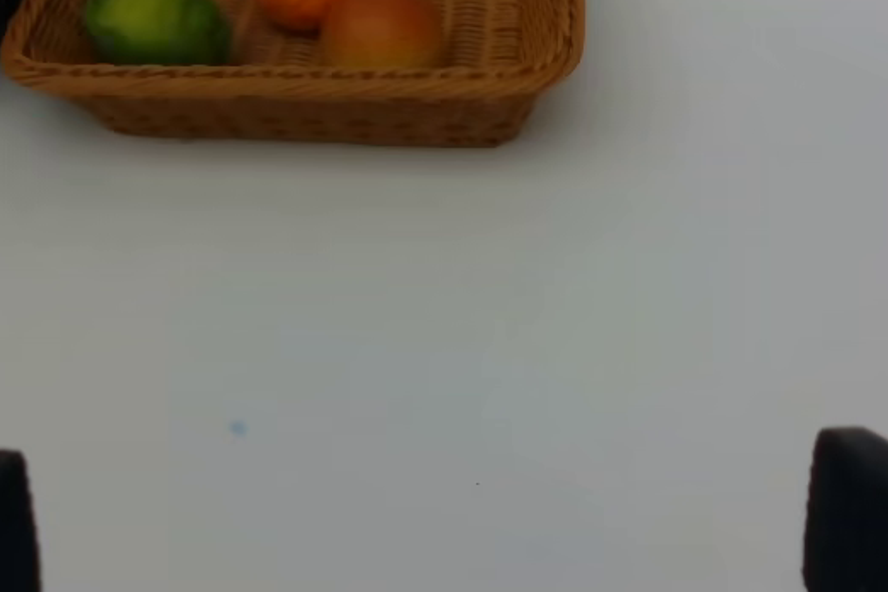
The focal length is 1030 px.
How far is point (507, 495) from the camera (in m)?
0.420
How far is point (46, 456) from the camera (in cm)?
44.2
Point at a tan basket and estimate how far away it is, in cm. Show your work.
Pixel: (318, 125)
Endpoints: (19, 9), (584, 9)
Apparent span = 584 - 19 = 565 px
Real span ≈ 30.1 cm
Distance from the camera = focal length * real span / apparent span = 1030 * 30.1 / 565 = 54.9 cm
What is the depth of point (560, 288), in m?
0.495
